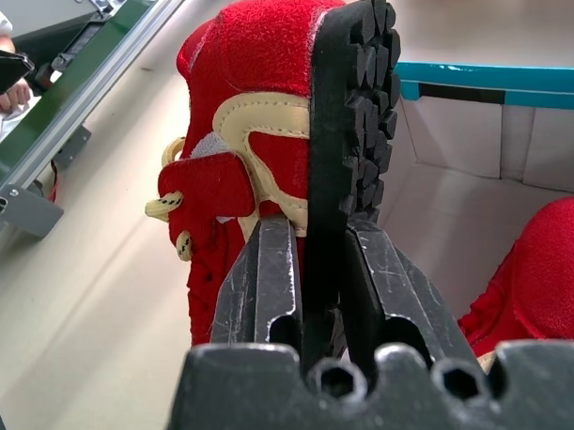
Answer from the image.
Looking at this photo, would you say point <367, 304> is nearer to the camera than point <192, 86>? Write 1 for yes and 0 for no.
1

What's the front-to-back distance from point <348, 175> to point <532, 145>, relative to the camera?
Just about 9.1 centimetres.

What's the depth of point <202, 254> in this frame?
I'd say 12.3 centimetres.

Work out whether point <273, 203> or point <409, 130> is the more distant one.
Point <409, 130> sits farther back.

